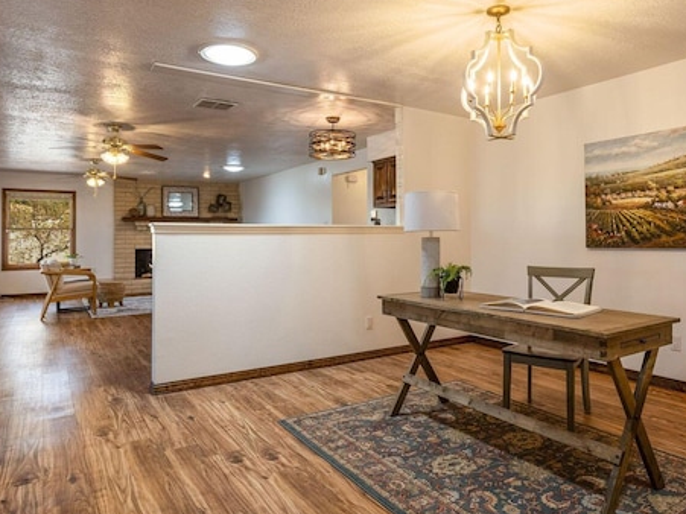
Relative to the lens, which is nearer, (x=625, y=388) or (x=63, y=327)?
(x=625, y=388)

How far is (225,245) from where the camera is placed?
398cm

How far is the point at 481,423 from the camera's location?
2888 mm

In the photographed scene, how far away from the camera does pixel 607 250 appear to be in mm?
3961

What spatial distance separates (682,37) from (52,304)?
360 inches

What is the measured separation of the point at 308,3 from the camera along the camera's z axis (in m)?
2.69

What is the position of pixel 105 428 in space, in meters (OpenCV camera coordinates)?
(-1.43, 1.03, 3.03)

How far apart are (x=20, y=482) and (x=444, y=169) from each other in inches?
163

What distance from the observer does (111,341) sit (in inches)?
219

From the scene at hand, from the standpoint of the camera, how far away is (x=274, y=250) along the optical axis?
4.21 m

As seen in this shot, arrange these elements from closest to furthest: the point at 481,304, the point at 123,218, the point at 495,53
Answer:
1. the point at 481,304
2. the point at 495,53
3. the point at 123,218

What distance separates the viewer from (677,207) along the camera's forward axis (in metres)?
3.46

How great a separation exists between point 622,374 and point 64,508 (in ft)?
7.90

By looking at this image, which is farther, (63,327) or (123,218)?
(123,218)

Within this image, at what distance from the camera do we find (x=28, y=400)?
11.7 ft

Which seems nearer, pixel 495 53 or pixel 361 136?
pixel 495 53

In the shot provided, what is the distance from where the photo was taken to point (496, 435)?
2.71 meters

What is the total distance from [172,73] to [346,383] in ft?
9.14

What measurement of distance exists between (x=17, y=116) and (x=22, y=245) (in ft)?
16.7

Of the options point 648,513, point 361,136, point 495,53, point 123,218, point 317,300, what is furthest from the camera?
point 123,218

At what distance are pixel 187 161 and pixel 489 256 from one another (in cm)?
551

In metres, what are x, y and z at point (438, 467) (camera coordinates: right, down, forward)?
(0.47, 1.03, 2.37)

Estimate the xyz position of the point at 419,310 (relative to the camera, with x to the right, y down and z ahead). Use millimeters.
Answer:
(442, 310, 2795)
